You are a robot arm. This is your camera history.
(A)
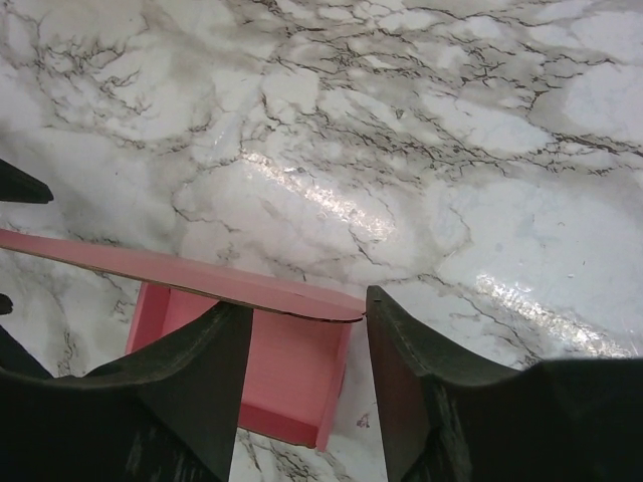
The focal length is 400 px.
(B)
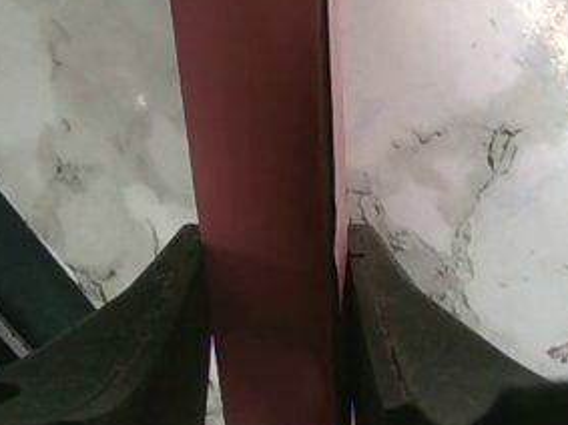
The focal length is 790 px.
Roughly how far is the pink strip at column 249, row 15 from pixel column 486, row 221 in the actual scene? 132 mm
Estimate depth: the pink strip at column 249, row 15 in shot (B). 105 mm
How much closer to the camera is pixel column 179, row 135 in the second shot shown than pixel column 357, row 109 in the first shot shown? 38 mm
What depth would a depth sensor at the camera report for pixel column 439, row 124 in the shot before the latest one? 235 mm
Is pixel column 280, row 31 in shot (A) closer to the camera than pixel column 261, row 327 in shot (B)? nope
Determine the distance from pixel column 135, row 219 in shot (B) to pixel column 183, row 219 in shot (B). 13 mm
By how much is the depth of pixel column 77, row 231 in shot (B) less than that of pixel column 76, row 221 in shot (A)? 65 mm
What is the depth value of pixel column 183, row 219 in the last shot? 221 mm
